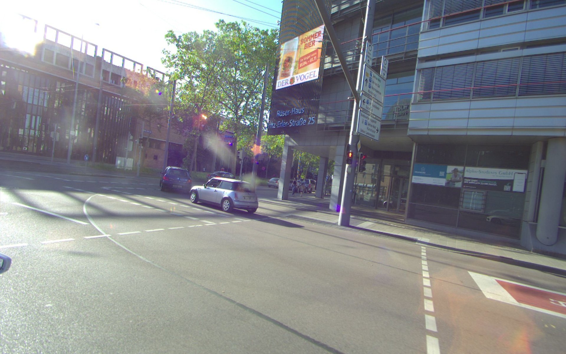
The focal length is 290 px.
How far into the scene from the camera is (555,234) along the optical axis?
1086 centimetres

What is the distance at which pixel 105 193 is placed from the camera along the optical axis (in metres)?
12.8

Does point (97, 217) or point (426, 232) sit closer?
point (97, 217)

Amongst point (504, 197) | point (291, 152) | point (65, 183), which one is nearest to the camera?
point (504, 197)

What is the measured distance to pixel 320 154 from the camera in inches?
937

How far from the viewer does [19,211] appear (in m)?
7.04

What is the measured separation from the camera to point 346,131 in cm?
1746

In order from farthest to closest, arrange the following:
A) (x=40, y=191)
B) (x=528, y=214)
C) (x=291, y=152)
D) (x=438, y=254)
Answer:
(x=291, y=152) > (x=528, y=214) > (x=40, y=191) > (x=438, y=254)

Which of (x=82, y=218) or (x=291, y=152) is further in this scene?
(x=291, y=152)

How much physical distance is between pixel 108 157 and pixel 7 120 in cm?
1449

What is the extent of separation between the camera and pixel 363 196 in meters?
28.8

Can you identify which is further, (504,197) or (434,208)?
(434,208)

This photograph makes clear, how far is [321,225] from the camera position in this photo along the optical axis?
12.6m

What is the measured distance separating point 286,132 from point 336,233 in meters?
10.4

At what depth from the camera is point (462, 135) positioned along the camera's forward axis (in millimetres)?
12463

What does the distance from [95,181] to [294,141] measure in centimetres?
1272

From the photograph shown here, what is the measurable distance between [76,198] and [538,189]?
58.0 feet

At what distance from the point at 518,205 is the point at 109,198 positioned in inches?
679

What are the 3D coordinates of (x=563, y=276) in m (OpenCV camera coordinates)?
(8.02, 2.53, 8.36)

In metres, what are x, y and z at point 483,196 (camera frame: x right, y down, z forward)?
(9.34, 0.54, 13.68)

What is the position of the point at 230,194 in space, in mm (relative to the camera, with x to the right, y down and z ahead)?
(-2306, 390, 12437)

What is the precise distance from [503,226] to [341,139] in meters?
9.05

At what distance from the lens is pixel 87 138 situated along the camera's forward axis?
49.1 m
